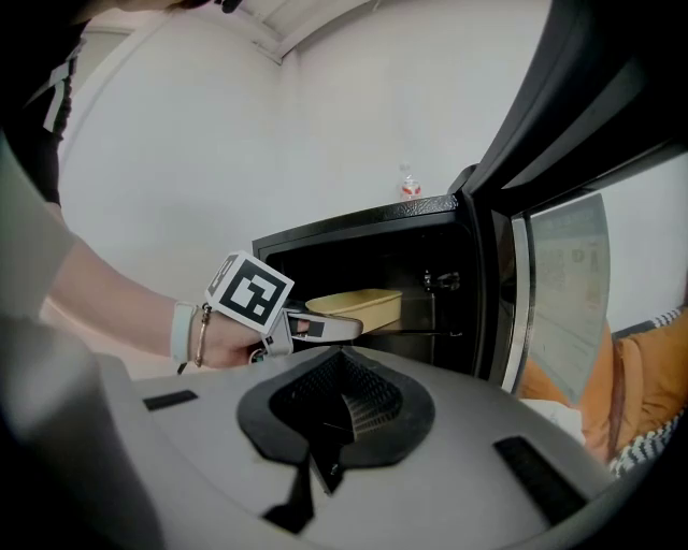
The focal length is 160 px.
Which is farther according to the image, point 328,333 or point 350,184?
point 350,184

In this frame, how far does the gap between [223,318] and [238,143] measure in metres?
0.864

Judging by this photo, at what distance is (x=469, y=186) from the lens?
4.55 inches

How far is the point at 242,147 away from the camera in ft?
1.919

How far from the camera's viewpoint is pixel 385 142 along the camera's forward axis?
0.506 m

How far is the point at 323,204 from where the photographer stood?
665 millimetres

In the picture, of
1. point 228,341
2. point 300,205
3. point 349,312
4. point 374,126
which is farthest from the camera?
point 300,205

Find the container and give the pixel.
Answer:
(360,304)

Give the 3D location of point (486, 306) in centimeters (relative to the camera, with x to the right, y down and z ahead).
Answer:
(12.6, 3.2, 11.4)

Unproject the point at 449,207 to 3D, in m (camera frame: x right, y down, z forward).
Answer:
(0.120, -0.072, 0.158)

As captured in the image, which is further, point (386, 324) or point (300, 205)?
point (300, 205)

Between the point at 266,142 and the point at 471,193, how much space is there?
1011 millimetres

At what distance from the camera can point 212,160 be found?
0.478 metres

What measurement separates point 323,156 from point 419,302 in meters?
0.716

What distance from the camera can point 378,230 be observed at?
196 mm

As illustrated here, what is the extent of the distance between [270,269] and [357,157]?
620 mm

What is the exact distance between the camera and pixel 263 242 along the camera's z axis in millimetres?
284

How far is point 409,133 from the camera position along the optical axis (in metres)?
0.458
